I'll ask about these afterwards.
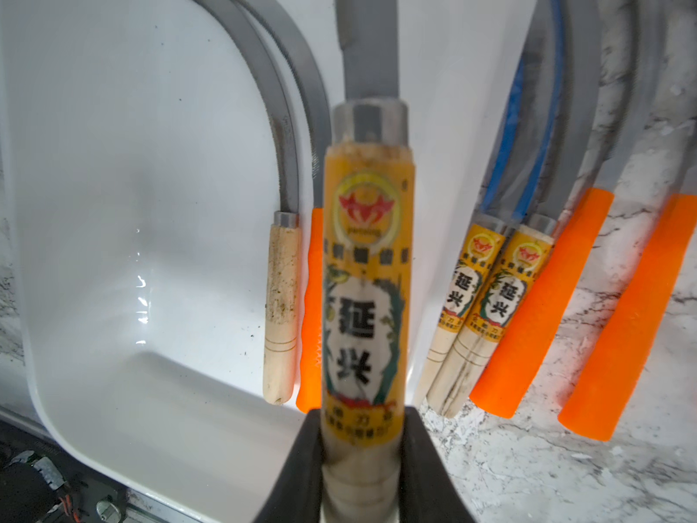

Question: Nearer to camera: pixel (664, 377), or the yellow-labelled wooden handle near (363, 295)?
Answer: The yellow-labelled wooden handle near (363, 295) is nearer.

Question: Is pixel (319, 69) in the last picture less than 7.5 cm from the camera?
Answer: No

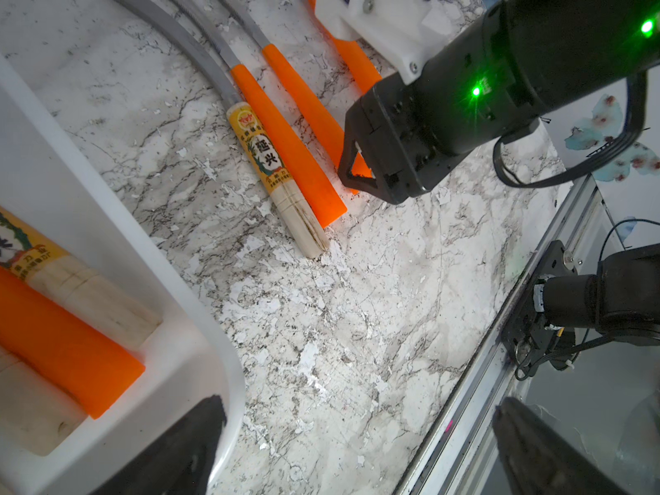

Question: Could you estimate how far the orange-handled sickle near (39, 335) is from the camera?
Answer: Roughly 15.8 cm from the viewpoint.

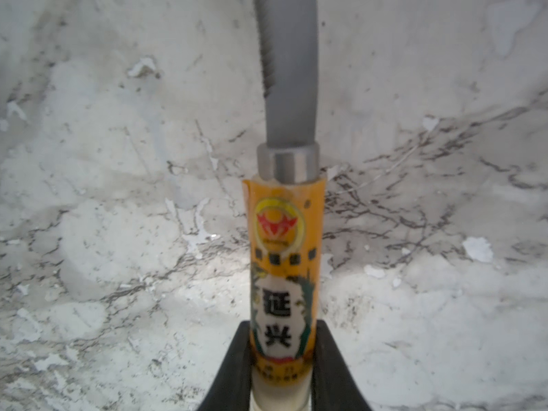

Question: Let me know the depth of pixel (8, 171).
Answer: I'd say 10.8 cm.

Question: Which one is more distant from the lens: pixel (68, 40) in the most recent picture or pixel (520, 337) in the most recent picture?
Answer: Pixel (520, 337) in the most recent picture is deeper.

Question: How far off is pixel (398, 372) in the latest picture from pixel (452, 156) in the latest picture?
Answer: Straight line: 11.4 cm.

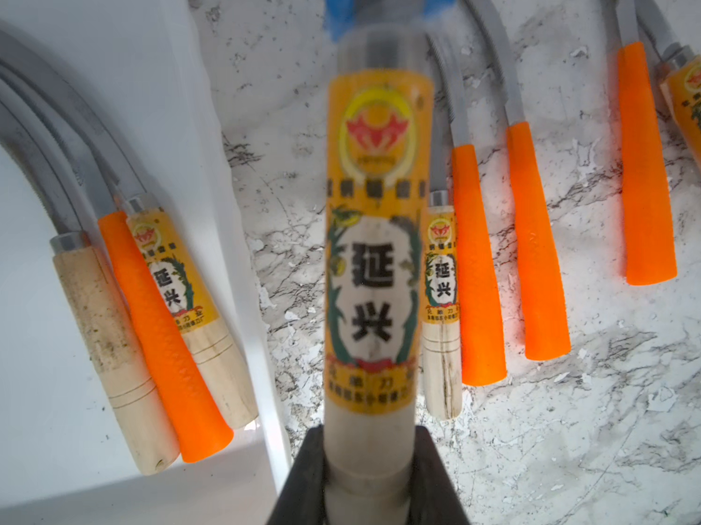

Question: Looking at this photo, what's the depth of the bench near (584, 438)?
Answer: Roughly 24.3 cm.

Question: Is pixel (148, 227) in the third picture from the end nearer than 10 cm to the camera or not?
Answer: No

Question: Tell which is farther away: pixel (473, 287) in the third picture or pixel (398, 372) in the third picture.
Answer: It's pixel (398, 372) in the third picture.

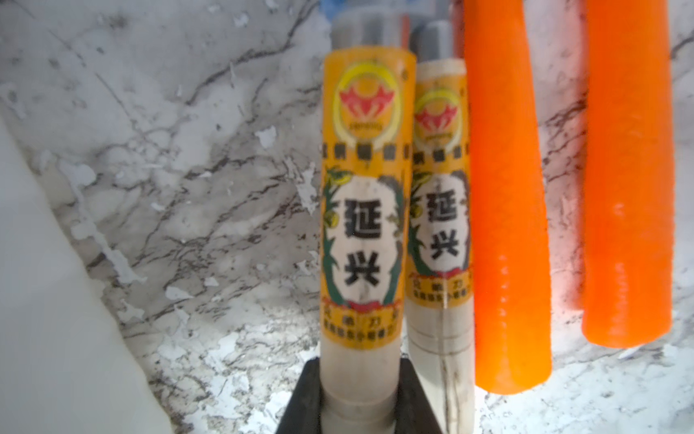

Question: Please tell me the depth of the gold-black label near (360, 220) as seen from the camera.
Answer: That's 6.1 cm.

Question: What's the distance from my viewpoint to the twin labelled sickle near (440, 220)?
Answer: 7.9 cm, roughly.

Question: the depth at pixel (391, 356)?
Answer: About 6.8 cm from the camera.

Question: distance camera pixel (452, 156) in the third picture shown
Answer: That's 8.8 cm.

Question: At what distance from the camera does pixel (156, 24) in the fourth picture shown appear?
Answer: I'd say 17.4 cm.

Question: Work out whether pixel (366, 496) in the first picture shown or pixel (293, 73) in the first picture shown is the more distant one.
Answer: It's pixel (293, 73) in the first picture shown.

